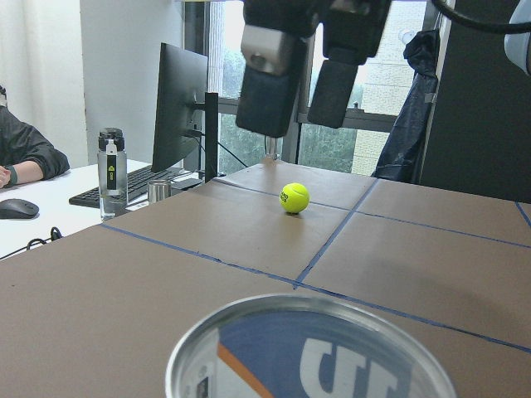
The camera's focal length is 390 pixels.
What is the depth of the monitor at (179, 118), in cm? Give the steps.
True size ≈ 31.3 cm
Edge pixels: (176, 162), (184, 50)
Size in pixels = √((184 − 176)² + (162 − 50)²) = 112 px
Distance = focal length × true size ÷ size in pixels = 390 × 31.3 ÷ 112 = 109.0 cm
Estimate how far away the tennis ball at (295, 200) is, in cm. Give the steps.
True size ≈ 6.7 cm
Edge pixels: (287, 184), (301, 211)
Size in pixels = √((301 − 287)² + (211 − 184)²) = 30 px
Distance = focal length × true size ÷ size in pixels = 390 × 6.7 ÷ 30 = 87.1 cm
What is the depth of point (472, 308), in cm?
54.4
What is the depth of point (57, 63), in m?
2.18
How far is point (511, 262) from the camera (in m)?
0.71
